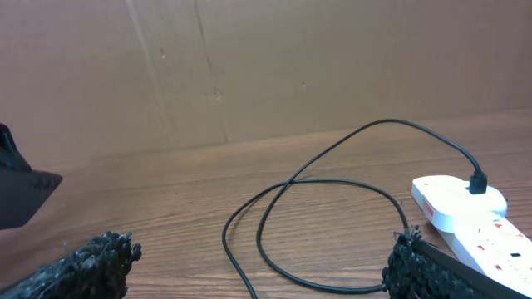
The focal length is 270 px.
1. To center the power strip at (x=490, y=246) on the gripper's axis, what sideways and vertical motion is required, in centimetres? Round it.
right 22 centimetres, down 12 centimetres
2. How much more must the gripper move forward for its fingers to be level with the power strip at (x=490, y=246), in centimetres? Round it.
12 centimetres
